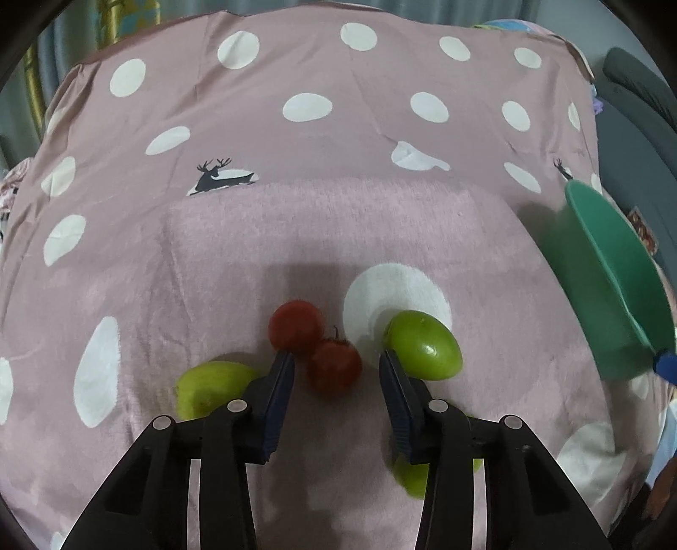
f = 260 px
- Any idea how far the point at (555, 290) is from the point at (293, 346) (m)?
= 0.184
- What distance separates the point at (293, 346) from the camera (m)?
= 0.125
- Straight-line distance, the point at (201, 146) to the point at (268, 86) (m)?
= 0.149
